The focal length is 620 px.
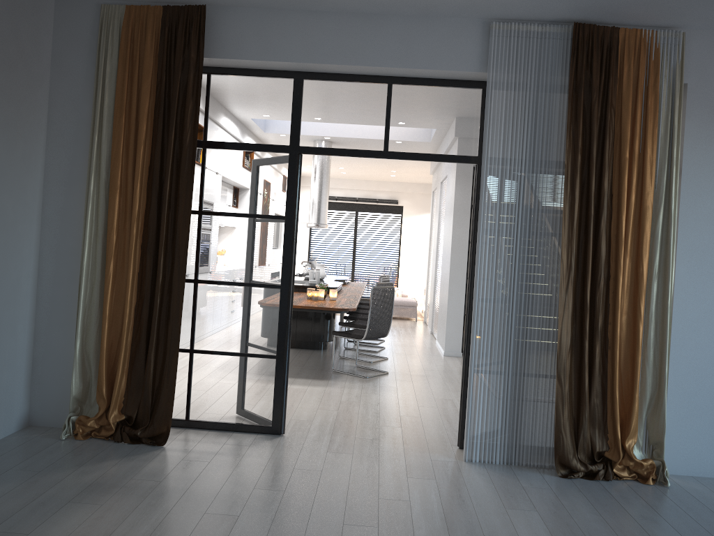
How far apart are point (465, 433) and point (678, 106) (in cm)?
266

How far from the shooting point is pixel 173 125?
4268mm

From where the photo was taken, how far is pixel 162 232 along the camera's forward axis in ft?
13.9

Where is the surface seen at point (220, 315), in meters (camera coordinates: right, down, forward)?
(-1.02, 0.47, 4.62)

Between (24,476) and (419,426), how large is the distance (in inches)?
112

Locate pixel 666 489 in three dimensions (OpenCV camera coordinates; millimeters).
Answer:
(1988, 1527, 3974)

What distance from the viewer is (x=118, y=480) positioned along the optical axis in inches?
140

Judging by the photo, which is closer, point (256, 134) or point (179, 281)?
point (179, 281)

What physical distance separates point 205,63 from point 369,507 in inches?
127

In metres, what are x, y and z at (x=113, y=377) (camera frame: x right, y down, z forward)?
(-1.71, 0.88, 4.33)

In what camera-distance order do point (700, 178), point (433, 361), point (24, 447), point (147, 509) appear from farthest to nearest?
1. point (433, 361)
2. point (700, 178)
3. point (24, 447)
4. point (147, 509)

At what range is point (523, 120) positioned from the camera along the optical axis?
4268 millimetres

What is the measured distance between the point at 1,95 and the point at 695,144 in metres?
4.60

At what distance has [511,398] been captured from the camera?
4280mm

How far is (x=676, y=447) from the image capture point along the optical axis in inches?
168

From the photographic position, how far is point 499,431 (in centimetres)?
426

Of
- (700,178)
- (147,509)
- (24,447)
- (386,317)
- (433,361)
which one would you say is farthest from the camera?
(433,361)

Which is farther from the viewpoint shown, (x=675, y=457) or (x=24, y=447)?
(x=675, y=457)

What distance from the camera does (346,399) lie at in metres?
5.81

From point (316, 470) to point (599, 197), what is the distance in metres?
2.60

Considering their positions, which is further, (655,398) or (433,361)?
(433,361)

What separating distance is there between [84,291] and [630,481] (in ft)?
12.8

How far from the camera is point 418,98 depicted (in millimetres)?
4559
